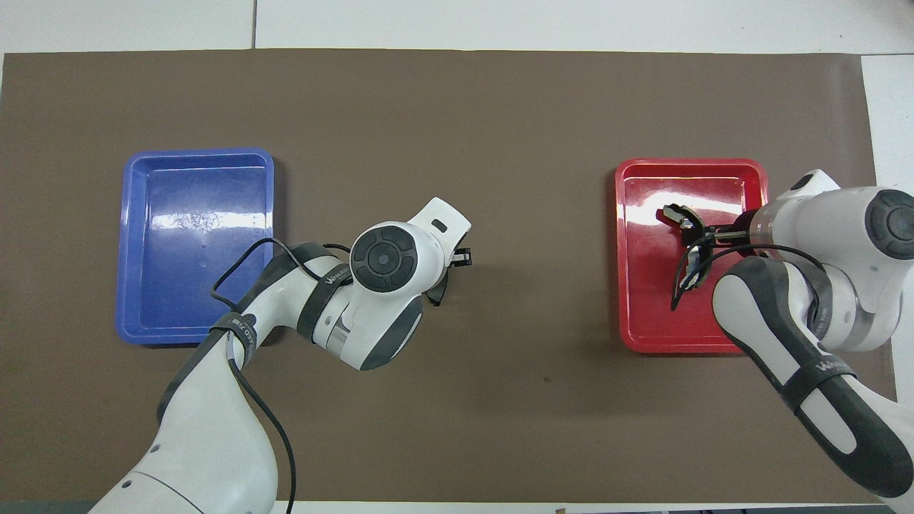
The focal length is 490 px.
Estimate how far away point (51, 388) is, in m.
0.835
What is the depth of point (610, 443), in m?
0.819
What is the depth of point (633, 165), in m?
0.848
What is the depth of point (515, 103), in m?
0.888
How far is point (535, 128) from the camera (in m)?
0.886
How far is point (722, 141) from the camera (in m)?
0.882
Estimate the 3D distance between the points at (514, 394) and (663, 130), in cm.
54.0
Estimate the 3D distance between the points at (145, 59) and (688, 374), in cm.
113.2
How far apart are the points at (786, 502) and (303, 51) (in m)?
1.143
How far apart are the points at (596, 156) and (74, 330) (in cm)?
96.2
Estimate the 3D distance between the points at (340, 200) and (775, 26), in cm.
87.0
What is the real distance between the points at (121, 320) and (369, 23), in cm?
67.9
